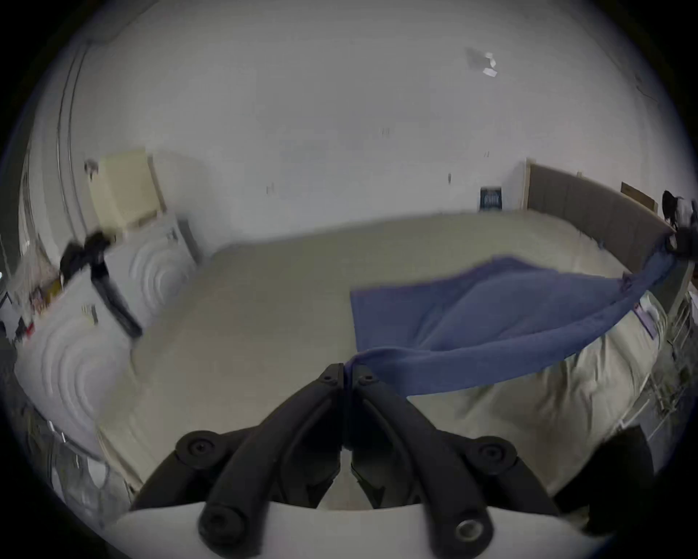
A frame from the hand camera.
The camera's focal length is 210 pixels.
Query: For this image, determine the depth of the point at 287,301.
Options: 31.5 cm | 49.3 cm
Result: 49.3 cm
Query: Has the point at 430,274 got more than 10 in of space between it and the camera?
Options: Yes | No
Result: Yes
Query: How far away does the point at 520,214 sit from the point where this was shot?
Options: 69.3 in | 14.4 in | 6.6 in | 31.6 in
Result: 31.6 in
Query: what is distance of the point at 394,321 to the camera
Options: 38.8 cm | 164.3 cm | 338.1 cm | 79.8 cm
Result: 38.8 cm
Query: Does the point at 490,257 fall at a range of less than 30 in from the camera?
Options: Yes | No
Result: Yes
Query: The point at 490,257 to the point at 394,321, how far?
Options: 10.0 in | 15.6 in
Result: 15.6 in
